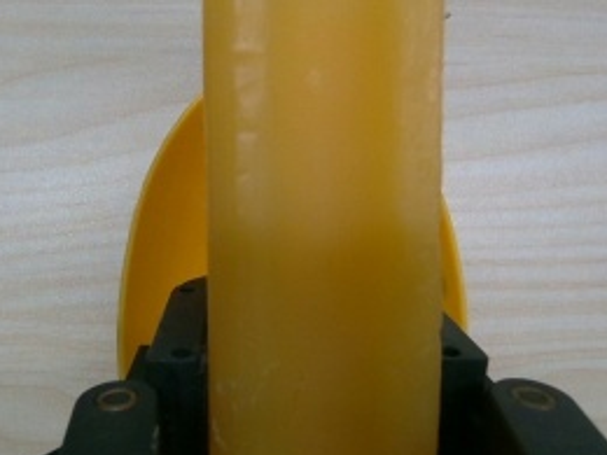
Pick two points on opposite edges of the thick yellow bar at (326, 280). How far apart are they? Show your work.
Actual size ~ 3.1 cm
Edges: (211, 280), (440, 280)
Size in pixels = 440 - 211 = 229 px
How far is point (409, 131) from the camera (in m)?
0.06
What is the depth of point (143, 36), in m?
0.18
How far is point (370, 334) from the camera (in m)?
0.06
